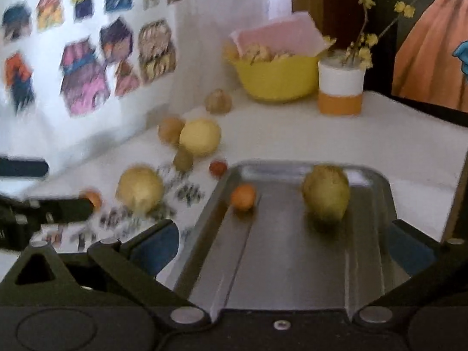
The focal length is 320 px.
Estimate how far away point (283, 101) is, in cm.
61.8
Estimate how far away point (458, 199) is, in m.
0.359
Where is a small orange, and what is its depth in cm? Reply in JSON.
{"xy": [243, 196], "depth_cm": 35.0}
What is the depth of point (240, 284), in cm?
26.7
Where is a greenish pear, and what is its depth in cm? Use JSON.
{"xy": [325, 198], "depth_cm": 31.6}
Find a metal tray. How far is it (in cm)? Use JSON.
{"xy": [291, 262], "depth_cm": 28.9}
